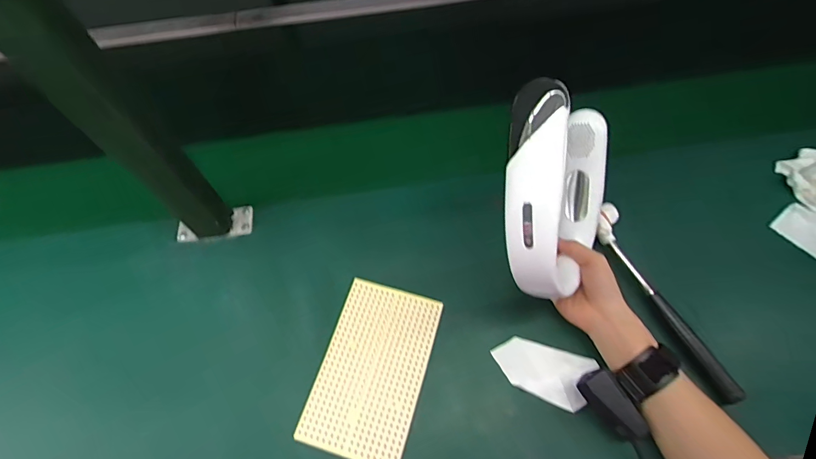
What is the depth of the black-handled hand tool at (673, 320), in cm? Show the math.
Edges: (600, 209), (734, 403)
Real span parallel to the image plane ≈ 27.5 cm
Span in pixels = √((734 - 600)² + (403 - 209)²) = 236 px
Focal length ≈ 430 px
Depth = focal length × real span / span in pixels = 430 × 27.5 / 236 = 50.1 cm
